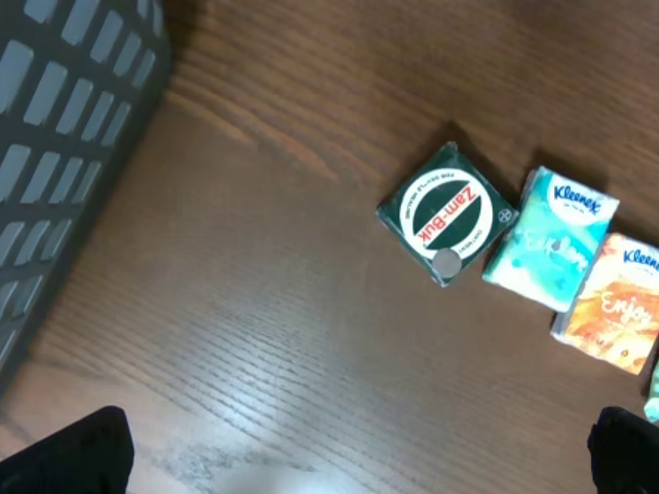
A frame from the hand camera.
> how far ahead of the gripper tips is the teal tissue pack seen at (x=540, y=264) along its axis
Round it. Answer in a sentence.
Along the tool axis, the teal tissue pack seen at (x=540, y=264) sits beyond the tool tip by 18 cm.
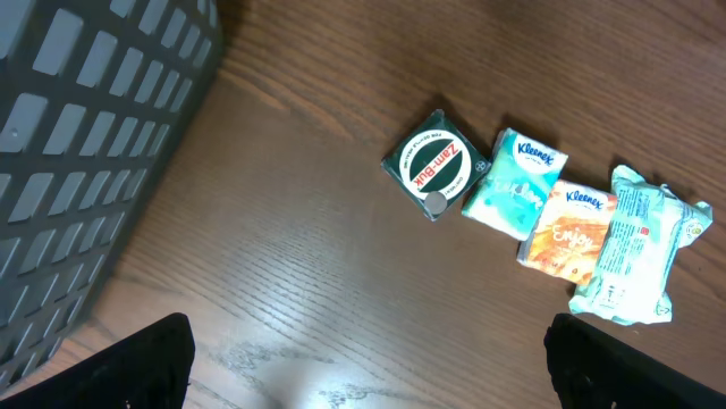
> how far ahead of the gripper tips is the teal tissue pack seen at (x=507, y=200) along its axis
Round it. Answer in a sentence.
Along the tool axis, the teal tissue pack seen at (x=507, y=200) sits beyond the tool tip by 18 cm.
